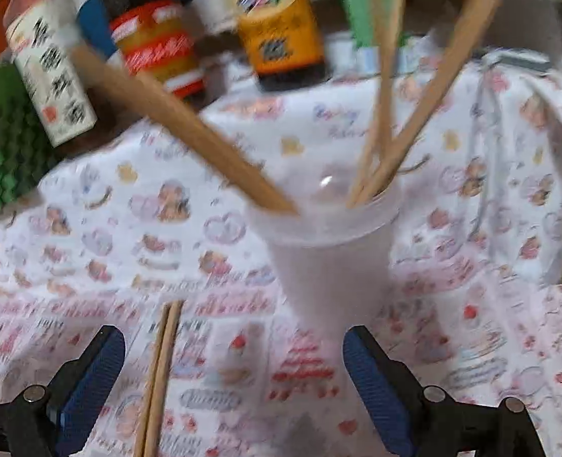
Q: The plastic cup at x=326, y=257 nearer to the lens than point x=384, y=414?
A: no
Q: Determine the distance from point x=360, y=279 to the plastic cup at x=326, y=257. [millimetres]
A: 34 mm
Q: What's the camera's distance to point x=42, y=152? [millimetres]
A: 240 mm
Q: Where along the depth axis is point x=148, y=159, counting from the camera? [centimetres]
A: 22.5 cm
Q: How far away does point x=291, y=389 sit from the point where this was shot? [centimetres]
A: 18.0 cm
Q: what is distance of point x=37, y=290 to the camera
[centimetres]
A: 30.8 cm
